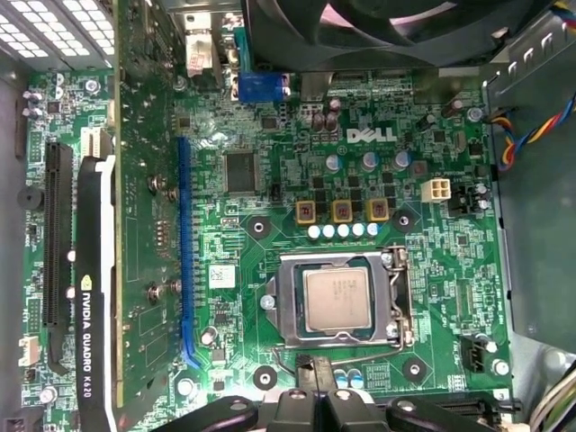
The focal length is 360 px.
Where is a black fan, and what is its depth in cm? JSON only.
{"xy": [294, 35], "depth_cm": 12.4}
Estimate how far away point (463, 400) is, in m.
0.173
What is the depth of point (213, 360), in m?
0.175
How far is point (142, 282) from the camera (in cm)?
12.4
